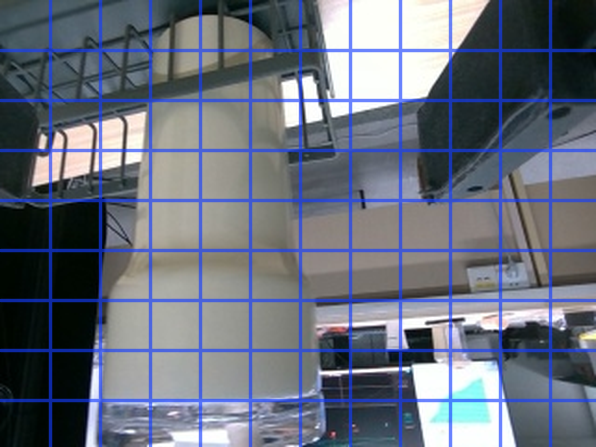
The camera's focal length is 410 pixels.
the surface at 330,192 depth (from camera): 232.3 cm
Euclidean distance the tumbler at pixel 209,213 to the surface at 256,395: 7.5 cm
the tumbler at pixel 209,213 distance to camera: 17.1 cm
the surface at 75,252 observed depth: 139.9 cm
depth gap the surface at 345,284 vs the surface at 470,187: 142.7 cm
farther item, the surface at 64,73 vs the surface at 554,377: The surface at 554,377
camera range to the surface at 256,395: 14.7 cm
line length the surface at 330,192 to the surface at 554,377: 337.6 cm
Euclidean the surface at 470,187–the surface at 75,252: 156.7 cm
